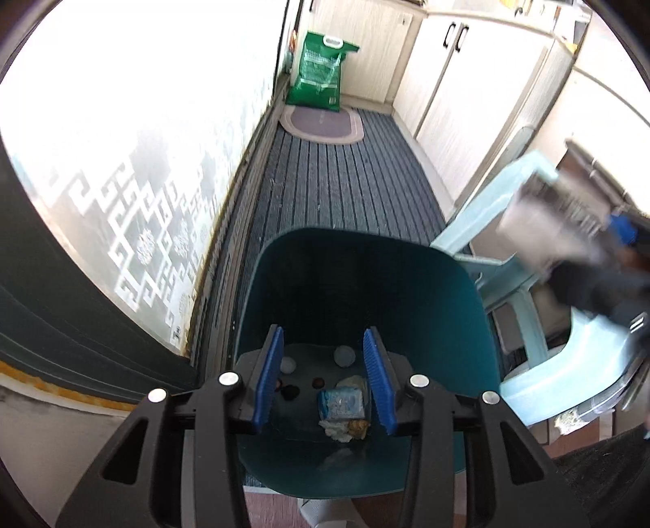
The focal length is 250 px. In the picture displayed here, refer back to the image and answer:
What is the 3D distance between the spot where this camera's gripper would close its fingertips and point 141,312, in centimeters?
15.3

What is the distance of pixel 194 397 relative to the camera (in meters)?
0.069

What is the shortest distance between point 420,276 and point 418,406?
22.3 cm

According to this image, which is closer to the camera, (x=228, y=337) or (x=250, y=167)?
(x=228, y=337)

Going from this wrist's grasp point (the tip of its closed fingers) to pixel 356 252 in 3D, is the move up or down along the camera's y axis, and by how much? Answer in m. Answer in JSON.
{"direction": "up", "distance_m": 0.052}

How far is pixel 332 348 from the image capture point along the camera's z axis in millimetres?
442

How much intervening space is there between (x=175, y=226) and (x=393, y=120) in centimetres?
135.7

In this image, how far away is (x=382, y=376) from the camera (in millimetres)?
82

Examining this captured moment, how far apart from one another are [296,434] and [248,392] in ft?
1.169

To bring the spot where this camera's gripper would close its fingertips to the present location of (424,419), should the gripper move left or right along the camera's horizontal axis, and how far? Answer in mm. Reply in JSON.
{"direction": "right", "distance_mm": 29}

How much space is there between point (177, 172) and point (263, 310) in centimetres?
16.2

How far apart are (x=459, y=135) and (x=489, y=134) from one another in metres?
0.151

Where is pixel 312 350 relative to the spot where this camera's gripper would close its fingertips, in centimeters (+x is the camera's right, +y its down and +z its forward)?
(-1.9, 11.1, 30.3)

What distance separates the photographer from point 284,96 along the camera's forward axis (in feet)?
3.181

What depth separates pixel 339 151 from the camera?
33.26 inches

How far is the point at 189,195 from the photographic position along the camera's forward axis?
24.8 cm

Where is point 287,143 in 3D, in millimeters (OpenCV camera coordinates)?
(-129, -456, 815)

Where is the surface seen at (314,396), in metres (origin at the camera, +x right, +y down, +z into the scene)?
(-0.014, 0.217, 0.388)

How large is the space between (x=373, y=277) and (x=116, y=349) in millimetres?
258

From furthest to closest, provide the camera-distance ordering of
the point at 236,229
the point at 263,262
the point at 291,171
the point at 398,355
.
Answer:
the point at 291,171
the point at 236,229
the point at 263,262
the point at 398,355

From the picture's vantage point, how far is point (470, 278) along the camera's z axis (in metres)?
0.229

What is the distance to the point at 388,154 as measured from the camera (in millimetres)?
910

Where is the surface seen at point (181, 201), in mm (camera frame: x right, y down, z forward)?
(-150, -72, 228)

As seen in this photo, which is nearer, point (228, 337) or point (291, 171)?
point (228, 337)

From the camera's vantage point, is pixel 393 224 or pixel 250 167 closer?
pixel 250 167

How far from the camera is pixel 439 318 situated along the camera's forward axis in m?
0.273

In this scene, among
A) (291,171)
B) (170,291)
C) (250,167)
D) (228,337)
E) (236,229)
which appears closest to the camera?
(170,291)
